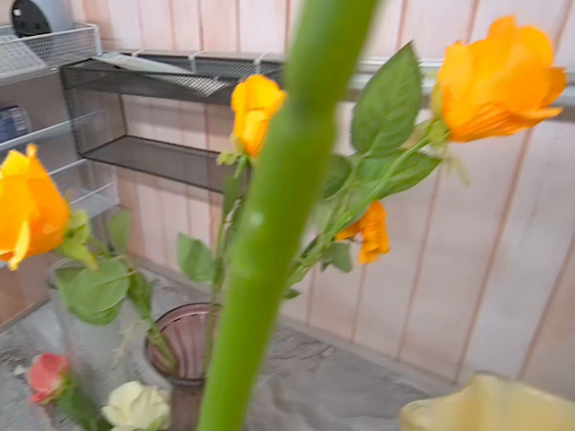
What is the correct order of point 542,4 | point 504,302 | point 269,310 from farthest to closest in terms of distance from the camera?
1. point 504,302
2. point 542,4
3. point 269,310

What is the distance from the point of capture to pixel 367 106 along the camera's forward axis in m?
0.28

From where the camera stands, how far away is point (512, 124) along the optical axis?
0.27m

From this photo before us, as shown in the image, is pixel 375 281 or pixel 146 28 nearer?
pixel 375 281

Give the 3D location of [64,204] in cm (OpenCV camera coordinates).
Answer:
(-15.0, -0.7, 26.1)

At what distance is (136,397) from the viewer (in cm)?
49.7

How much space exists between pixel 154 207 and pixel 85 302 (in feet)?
1.86

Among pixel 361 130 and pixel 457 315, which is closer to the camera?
pixel 361 130

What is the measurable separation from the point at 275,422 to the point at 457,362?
0.28 meters

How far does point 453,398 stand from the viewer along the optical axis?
1.044 ft

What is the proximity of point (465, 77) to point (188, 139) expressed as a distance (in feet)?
1.75

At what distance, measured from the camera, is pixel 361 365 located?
2.128ft

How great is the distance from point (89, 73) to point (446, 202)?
54.3 centimetres

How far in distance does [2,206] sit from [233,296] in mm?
251

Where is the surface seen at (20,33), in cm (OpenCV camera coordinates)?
(-42.4, -27.1, 62.4)

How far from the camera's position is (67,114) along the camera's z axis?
695 millimetres

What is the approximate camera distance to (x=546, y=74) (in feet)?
0.85

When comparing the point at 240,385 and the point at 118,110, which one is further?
the point at 118,110

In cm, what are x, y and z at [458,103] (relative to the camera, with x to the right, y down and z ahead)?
(9.6, -5.9, 27.8)

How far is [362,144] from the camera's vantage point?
0.29m

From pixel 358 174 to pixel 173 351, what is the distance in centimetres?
21.2

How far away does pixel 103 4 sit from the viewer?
72.7 centimetres

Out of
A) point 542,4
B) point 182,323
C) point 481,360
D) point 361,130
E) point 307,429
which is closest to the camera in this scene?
point 361,130
